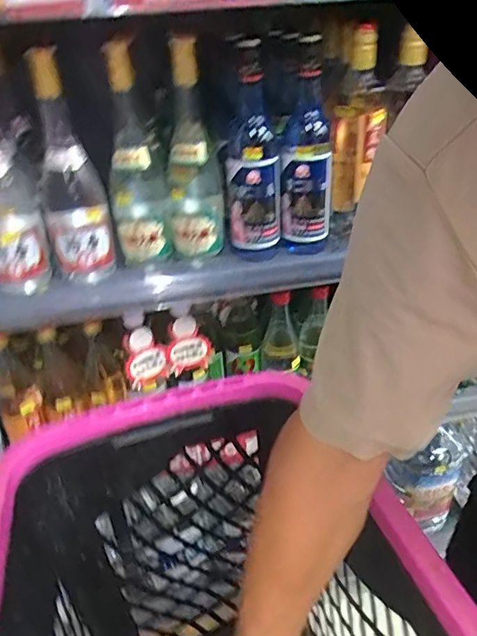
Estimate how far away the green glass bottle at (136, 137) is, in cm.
62.5
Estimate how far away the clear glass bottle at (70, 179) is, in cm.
60.1
